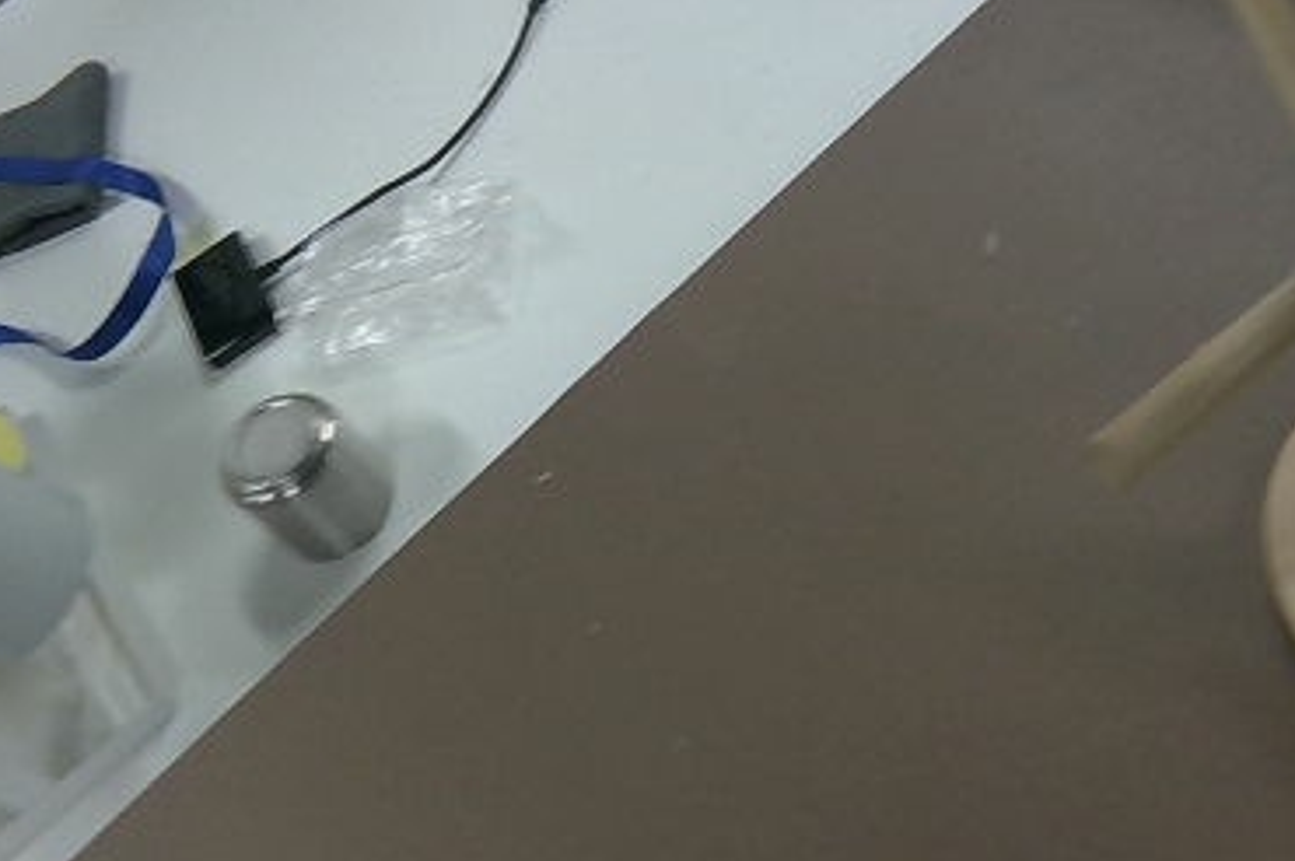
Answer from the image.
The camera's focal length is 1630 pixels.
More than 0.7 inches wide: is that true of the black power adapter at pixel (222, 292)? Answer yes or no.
Yes

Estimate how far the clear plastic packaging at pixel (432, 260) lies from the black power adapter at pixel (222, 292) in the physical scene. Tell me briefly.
4.3 inches or so.

